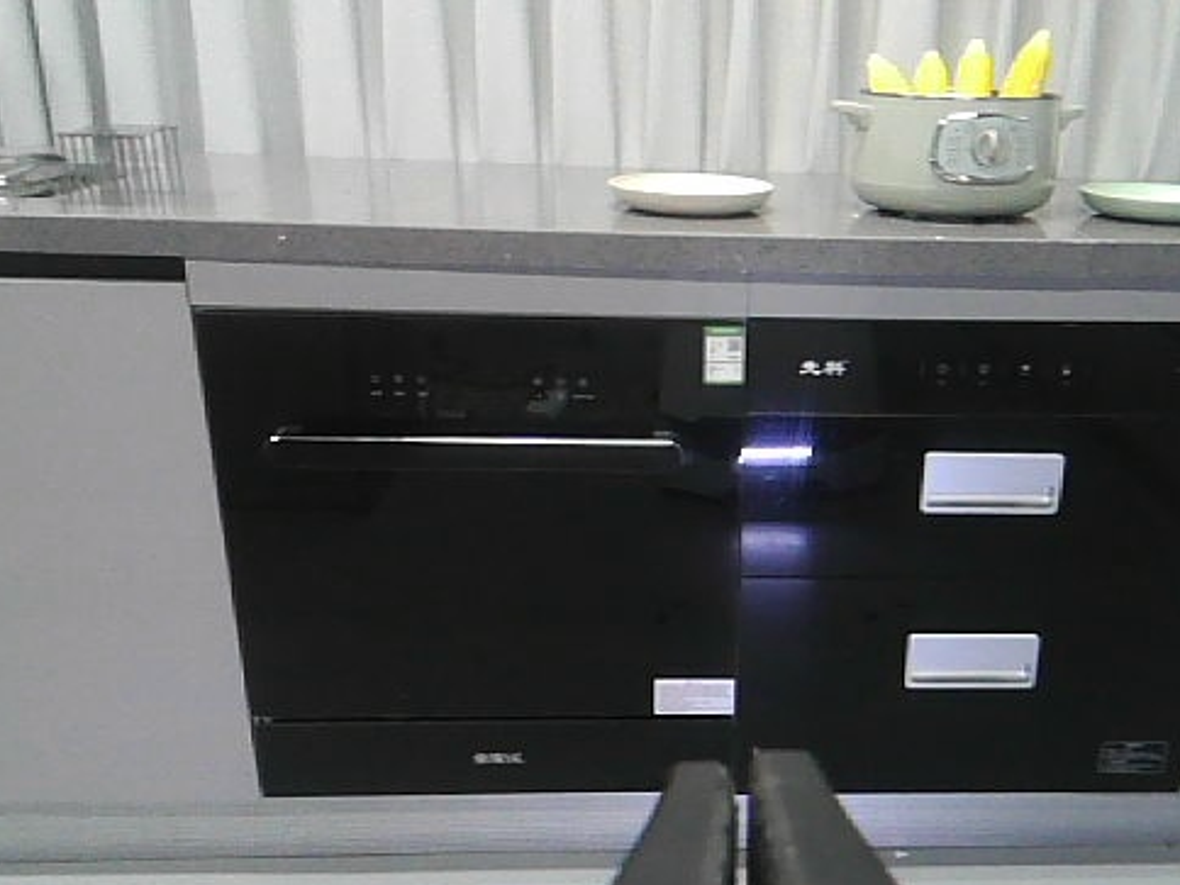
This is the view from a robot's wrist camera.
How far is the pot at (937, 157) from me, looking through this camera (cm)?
135.5
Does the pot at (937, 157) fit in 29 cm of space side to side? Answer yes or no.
yes
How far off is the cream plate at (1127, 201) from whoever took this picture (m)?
1.427
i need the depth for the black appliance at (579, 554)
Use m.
1.414
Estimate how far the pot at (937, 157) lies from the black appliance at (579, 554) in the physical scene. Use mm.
608
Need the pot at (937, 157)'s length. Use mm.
228
